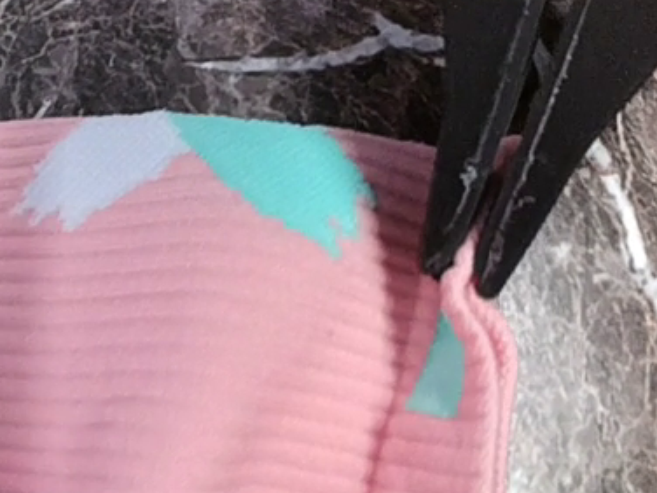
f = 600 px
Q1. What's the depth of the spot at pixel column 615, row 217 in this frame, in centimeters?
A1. Depth: 13.3 centimeters.

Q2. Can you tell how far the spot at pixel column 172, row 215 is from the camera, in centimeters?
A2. It's about 10.6 centimeters away.

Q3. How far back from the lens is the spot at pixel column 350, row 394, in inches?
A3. Depth: 4.2 inches.

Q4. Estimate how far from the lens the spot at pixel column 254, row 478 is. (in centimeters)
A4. The camera is 9.9 centimeters from the spot at pixel column 254, row 478.

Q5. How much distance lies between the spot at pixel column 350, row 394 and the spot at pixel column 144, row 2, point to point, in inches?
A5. About 4.0 inches.

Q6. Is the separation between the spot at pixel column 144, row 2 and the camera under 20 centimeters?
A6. yes

